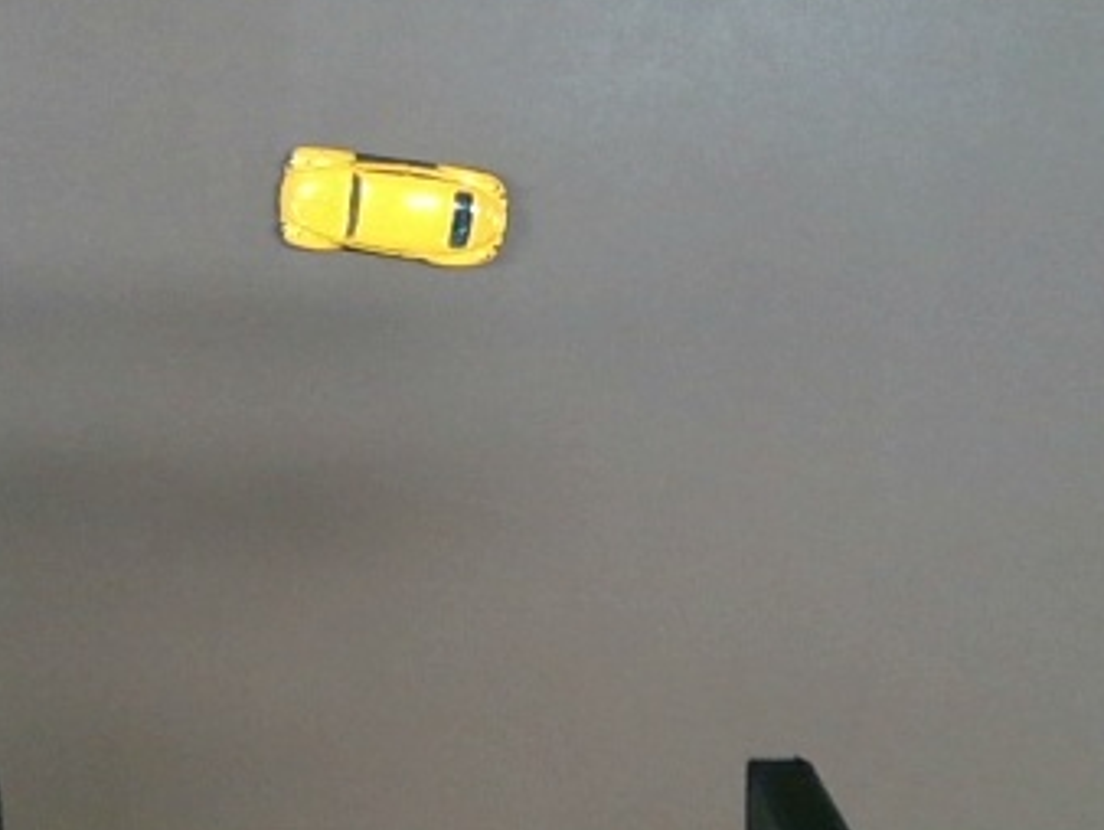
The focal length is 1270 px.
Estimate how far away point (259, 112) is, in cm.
60.6
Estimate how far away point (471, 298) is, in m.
0.615
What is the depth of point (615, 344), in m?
0.615
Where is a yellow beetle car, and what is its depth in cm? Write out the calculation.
Position in the image: (347, 200)
Edge pixels: (278, 194), (505, 221)
Size in pixels = √((505 − 278)² + (221 − 194)²) = 229 px
Actual size ≈ 10.6 cm
Depth = focal length × actual size / size in pixels = 1270 × 10.6 / 229 = 58.8 cm
